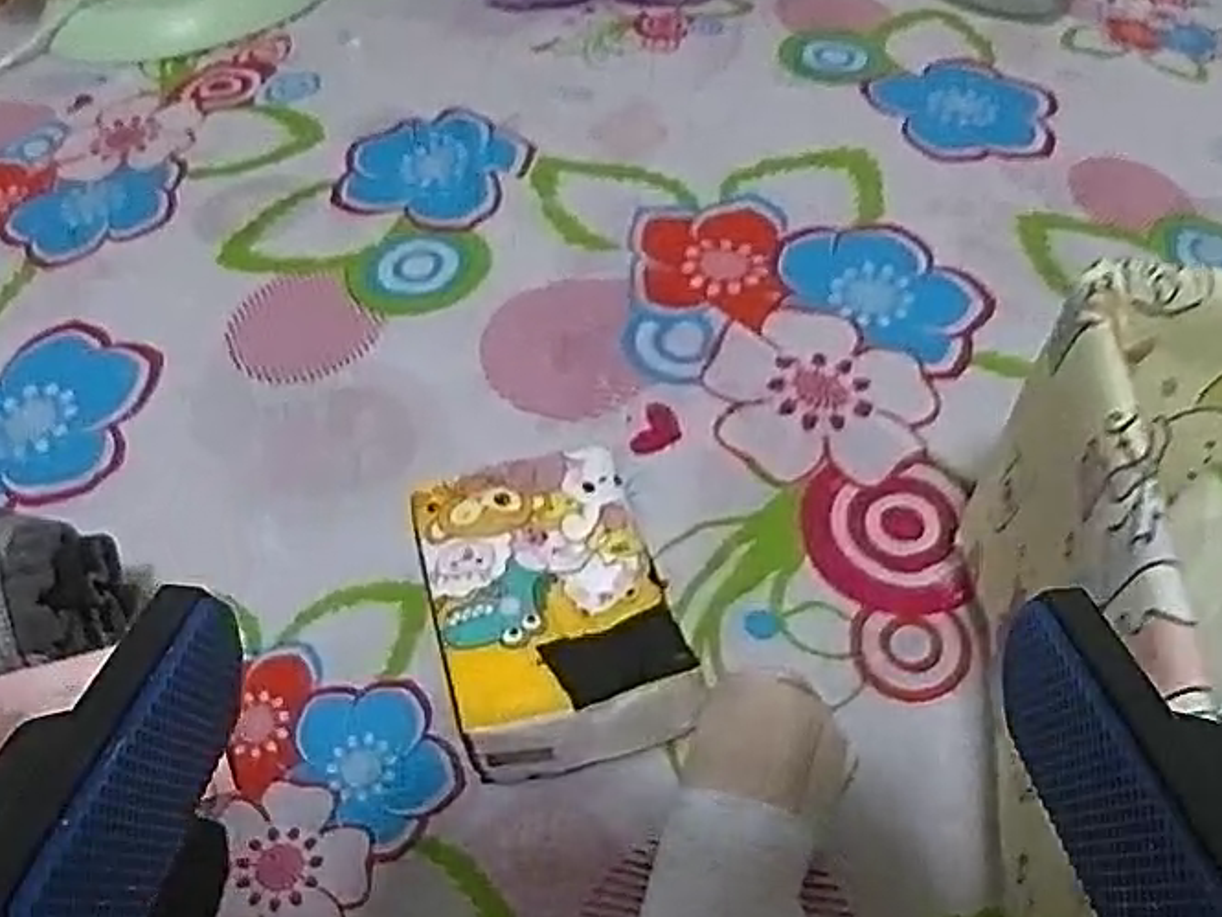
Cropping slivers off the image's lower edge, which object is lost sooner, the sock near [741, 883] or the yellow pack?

The sock.

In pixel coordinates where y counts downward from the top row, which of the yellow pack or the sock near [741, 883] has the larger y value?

The sock.

